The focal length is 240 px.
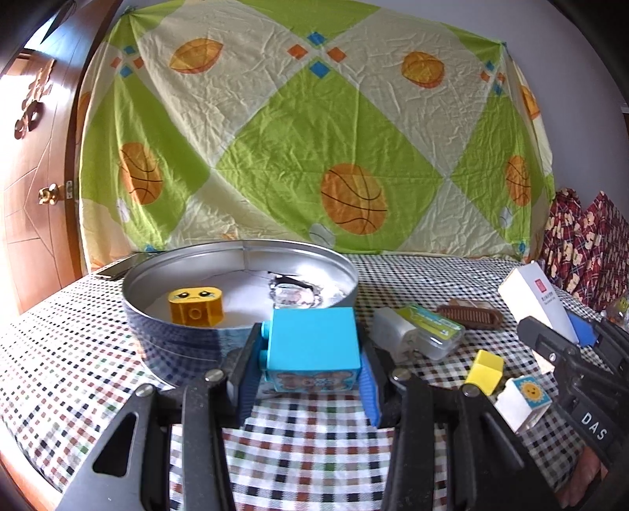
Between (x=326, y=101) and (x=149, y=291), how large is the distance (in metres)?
0.49

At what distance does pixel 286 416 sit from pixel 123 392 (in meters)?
0.14

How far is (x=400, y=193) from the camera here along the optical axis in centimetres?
50.3

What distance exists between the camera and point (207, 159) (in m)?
0.47

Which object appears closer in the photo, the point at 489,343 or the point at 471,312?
the point at 489,343

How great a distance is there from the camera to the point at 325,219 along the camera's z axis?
0.53 m

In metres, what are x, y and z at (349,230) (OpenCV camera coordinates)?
(0.096, -0.088, 0.536)

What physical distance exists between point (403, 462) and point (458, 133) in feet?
2.21

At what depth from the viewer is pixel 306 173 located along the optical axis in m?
0.48

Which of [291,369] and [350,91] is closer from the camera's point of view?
[291,369]

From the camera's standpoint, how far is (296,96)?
1.374 ft

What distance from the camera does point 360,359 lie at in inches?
3.55

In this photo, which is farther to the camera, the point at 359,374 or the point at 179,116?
the point at 179,116

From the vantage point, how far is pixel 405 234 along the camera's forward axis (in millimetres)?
542

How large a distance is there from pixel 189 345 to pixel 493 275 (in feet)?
1.95

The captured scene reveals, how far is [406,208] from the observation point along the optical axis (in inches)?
20.32

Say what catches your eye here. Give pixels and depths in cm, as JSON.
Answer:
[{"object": "tin", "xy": [165, 334], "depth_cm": 13.7}, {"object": "blue block", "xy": [313, 344], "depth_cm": 9.4}, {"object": "yellow block", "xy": [195, 306], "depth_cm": 23.3}]

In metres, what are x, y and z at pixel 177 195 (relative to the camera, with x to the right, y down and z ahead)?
(-0.303, -0.170, 0.484)
